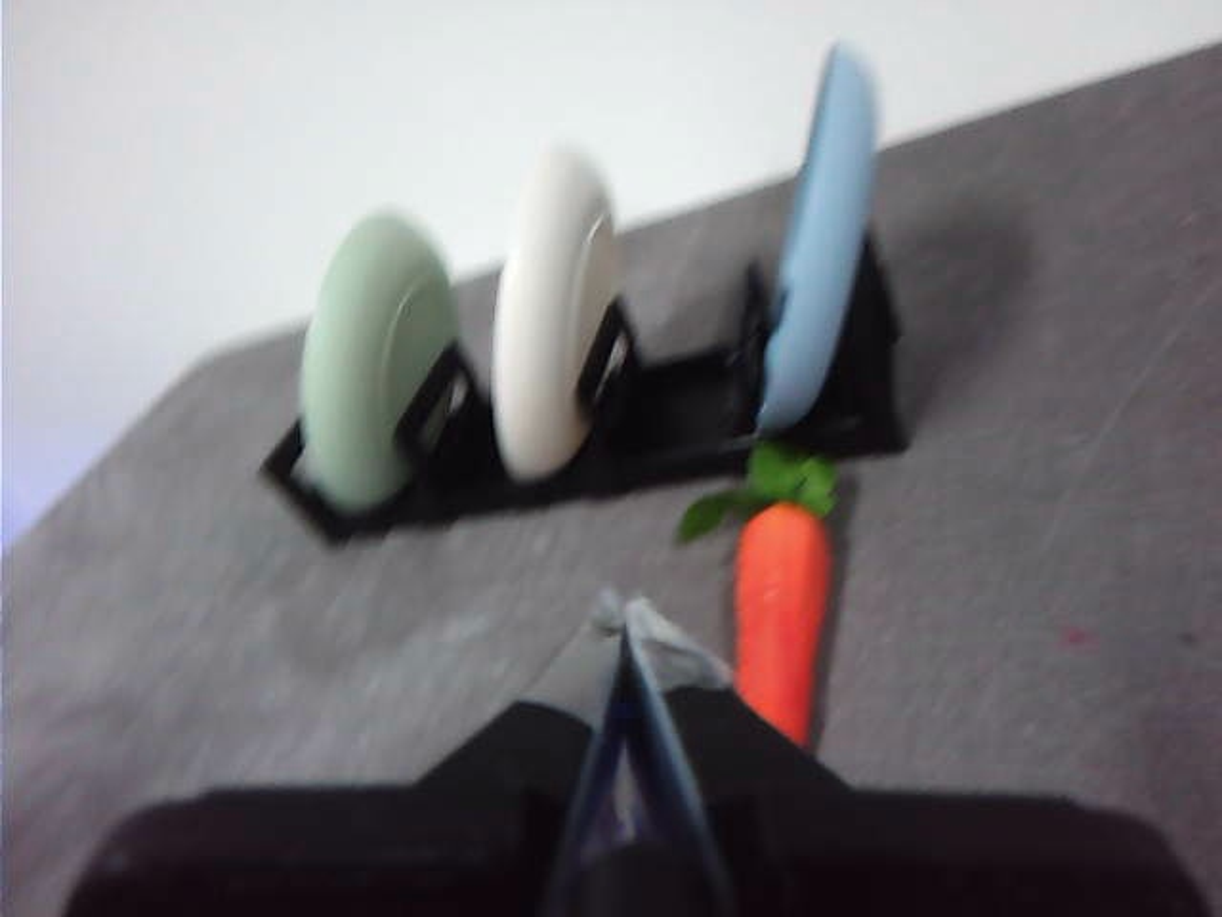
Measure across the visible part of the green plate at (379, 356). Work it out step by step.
Real size ≈ 17.6 cm
Edge pixels: (324, 498), (419, 228)
Size in the image = √((419 − 324)² + (498 − 228)²) = 286 px
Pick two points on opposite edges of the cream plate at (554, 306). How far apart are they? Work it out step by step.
Real size ≈ 18.3 cm
Edge pixels: (517, 480), (586, 155)
Size in the image = √((586 − 517)² + (480 − 155)²) = 332 px
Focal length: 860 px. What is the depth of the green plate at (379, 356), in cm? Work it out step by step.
Distance = focal length × real size / size in the image = 860 × 17.6 / 286 = 52.9 cm
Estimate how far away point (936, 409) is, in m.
0.460
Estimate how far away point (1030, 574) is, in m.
0.363
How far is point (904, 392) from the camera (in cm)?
48.2
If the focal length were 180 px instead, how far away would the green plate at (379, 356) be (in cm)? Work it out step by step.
Distance = focal length × real size / size in the image = 180 × 17.6 / 286 = 11.1 cm
